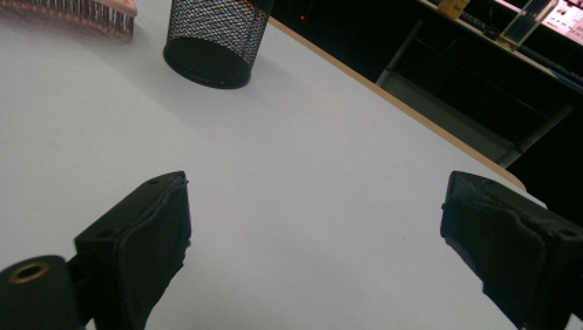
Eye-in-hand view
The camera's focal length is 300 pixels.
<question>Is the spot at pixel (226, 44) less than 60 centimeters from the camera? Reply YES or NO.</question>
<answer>YES</answer>
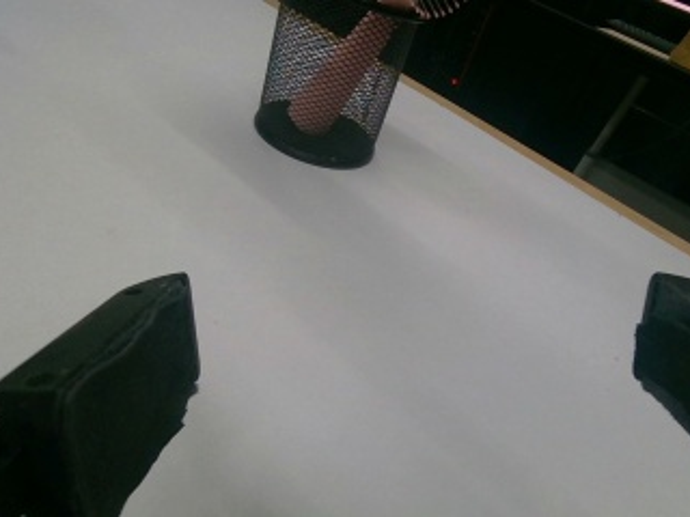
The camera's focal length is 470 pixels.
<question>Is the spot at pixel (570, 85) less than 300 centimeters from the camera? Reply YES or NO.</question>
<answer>YES</answer>
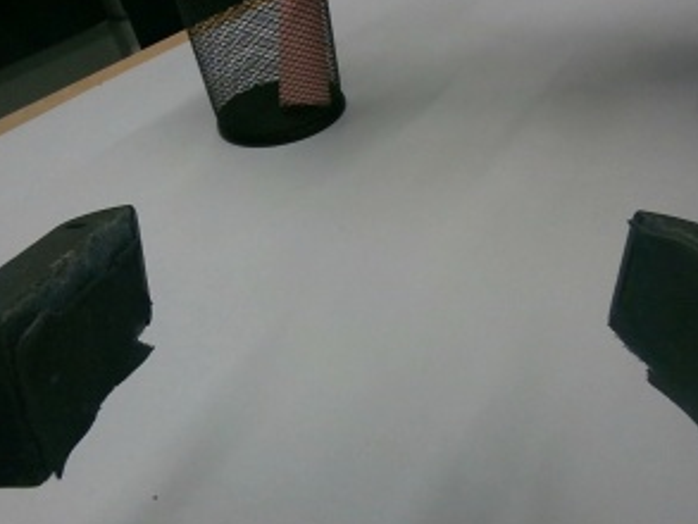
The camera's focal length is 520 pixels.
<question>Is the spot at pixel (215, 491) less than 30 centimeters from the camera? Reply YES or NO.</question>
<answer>YES</answer>
